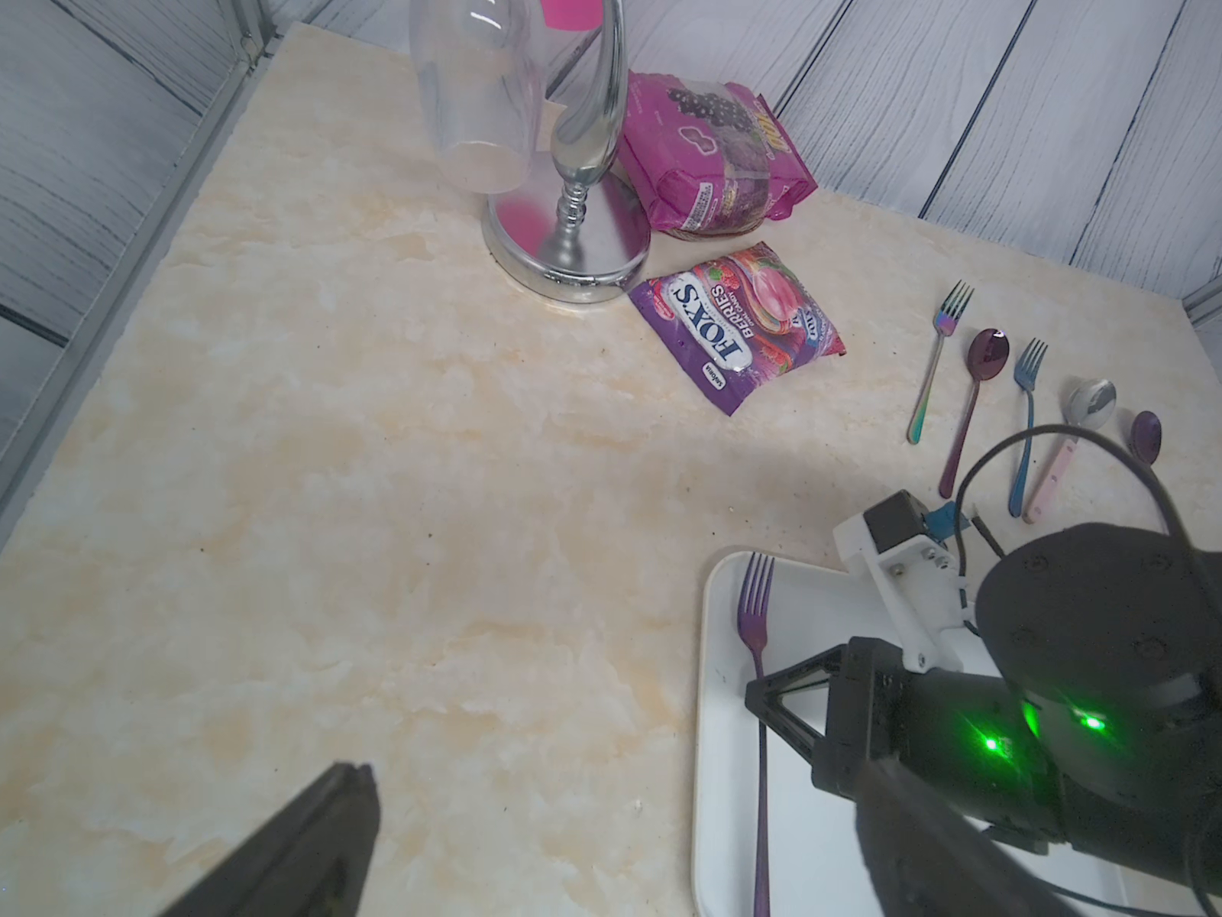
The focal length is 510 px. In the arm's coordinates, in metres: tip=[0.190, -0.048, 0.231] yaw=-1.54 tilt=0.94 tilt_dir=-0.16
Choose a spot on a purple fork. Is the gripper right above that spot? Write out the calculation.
Purple fork: at (752, 612)
Where the gripper would land: (494, 745)
Error right in the image ≈ 0.162 m
Error up in the image ≈ 0.074 m
Image right, in the arm's axes = (cos(yaw), sin(yaw)) = (cos(-1.54), sin(-1.54)) = (0.031, -1.000)
Image up, in the arm's axes = (-sin(yaw), cos(yaw)) = (1.000, 0.031)
Move = error right * image right + error up * image up = 0.162 * (0.031, -1.000) + 0.074 * (1.000, 0.031) = (0.079, -0.160) m
Target = tip + move = (0.190, -0.048) + (0.079, -0.160) = (0.269, -0.208) m
Length of the move = sqrt(0.079^2 + (-0.160)^2) = 0.178 m
Lined up (within 0.02 m)? 0.178 >= 0.02, so no
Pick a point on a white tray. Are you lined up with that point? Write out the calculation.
White tray: at (706, 714)
Where the gripper would land: (494, 745)
Error right in the image ≈ 0.128 m
Error up in the image ≈ 0.015 m
Image right, in the arm's axes = (cos(yaw), sin(yaw)) = (cos(-1.54), sin(-1.54)) = (0.031, -1.000)
Image up, in the arm's axes = (-sin(yaw), cos(yaw)) = (1.000, 0.031)
Move = error right * image right + error up * image up = 0.128 * (0.031, -1.000) + 0.015 * (1.000, 0.031) = (0.019, -0.128) m
Target = tip + move = (0.190, -0.048) + (0.019, -0.128) = (0.209, -0.176) m
Length of the move = sqrt(0.019^2 + (-0.128)^2) = 0.129 m
Lined up (within 0.02 m)? 0.129 >= 0.02, so no
